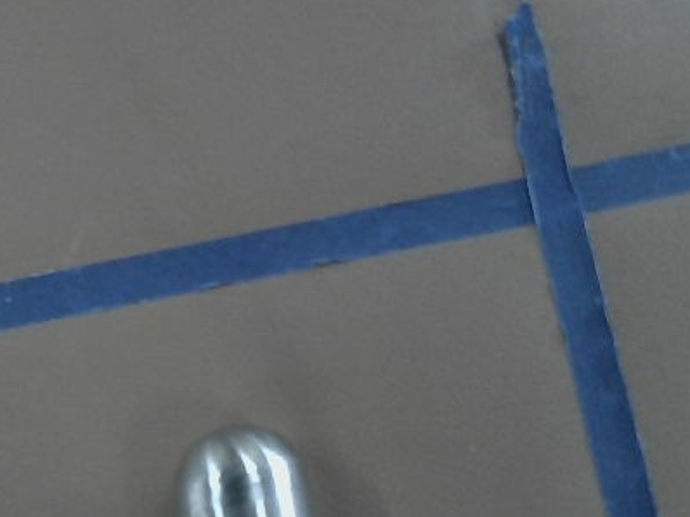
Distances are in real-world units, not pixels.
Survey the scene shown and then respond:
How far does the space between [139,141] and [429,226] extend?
62 mm

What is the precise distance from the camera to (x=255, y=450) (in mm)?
153

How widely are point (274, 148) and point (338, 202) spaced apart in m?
0.017

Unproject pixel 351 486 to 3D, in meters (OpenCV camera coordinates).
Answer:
(0.001, 0.045, 0.157)

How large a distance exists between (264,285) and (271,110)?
0.037 metres

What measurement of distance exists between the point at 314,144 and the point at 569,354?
0.067 m

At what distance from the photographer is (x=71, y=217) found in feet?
0.534

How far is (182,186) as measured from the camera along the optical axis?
0.166m

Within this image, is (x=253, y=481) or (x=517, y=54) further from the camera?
(x=517, y=54)

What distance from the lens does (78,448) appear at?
154 mm

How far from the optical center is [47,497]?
152mm

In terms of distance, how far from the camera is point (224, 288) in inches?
6.39

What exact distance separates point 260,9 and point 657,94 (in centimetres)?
8.5

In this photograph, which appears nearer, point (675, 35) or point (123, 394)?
point (123, 394)

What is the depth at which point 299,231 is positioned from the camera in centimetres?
16.5

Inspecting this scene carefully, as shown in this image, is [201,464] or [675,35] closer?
[201,464]

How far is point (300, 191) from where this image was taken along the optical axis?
0.548 ft

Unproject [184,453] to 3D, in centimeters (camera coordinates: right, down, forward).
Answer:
(-3.2, 3.9, 15.6)

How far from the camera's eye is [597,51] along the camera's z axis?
17.7cm

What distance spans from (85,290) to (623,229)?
0.361ft

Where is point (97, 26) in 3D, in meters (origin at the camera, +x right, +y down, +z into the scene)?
(-0.052, -0.049, 0.171)
